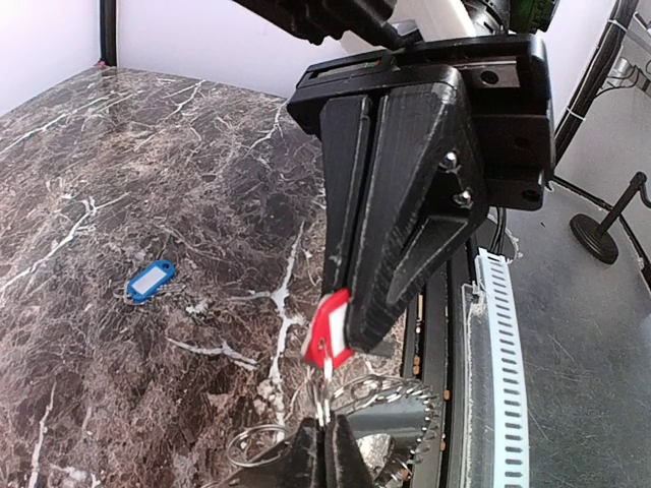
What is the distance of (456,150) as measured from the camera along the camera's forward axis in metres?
0.099

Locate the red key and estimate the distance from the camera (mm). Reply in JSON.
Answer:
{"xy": [328, 327], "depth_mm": 95}

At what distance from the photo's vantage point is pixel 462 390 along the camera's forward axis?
255mm

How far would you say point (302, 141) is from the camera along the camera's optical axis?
1.582 ft

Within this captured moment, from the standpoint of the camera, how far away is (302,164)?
441 millimetres

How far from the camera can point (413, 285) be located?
0.113m

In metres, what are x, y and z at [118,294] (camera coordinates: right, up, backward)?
(-0.163, -0.040, -0.253)

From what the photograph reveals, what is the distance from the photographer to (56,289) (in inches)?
9.51

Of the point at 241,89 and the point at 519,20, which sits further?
the point at 241,89

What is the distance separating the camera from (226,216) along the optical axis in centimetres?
34.7

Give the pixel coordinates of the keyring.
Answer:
(327,376)

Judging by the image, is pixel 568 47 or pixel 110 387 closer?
pixel 110 387

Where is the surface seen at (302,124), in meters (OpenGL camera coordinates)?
(-0.006, 0.051, -0.141)

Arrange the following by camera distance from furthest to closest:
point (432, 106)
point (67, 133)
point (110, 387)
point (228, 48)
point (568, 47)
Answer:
point (228, 48), point (568, 47), point (67, 133), point (110, 387), point (432, 106)

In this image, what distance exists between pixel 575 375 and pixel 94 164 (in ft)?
1.980

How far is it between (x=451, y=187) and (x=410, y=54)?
0.050 metres

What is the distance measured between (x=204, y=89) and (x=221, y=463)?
57.9 centimetres

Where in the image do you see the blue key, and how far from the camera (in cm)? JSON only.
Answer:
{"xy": [151, 282], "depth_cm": 26.7}

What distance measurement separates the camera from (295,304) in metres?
0.289

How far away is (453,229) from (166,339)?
216mm
